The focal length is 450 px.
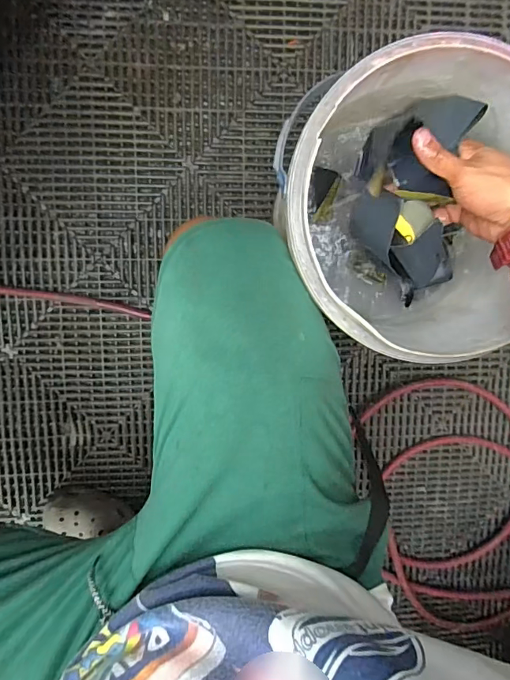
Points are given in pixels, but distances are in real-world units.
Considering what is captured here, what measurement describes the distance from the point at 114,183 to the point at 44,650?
58.0 centimetres

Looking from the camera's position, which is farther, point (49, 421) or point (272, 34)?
point (49, 421)

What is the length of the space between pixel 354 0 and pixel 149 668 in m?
0.835

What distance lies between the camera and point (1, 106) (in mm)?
627

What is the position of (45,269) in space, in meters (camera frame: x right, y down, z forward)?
(-0.324, -0.109, 0.680)

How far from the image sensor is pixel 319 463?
0.409 m

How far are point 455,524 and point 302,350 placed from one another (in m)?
0.633

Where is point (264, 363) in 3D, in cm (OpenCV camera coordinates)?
(0.8, 2.0, 38.7)

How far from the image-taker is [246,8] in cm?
63.8

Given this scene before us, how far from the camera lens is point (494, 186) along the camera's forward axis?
386 millimetres

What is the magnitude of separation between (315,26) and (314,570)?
0.716 meters

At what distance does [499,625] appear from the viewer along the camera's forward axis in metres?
0.872

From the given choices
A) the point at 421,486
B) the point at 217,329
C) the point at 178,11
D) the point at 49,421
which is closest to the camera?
the point at 217,329

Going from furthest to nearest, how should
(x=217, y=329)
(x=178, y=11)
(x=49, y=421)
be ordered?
(x=49, y=421)
(x=178, y=11)
(x=217, y=329)

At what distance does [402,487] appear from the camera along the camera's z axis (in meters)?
0.812

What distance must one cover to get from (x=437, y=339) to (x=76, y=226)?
538 mm

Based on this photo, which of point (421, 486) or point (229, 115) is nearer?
point (229, 115)

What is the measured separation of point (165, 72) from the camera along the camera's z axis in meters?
0.645

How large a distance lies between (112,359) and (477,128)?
0.598 metres

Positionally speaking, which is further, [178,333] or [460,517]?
[460,517]

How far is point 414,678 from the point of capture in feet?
0.721

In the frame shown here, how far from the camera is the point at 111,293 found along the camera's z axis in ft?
2.283

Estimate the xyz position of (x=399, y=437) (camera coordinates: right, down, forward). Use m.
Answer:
(0.250, 0.169, 0.788)
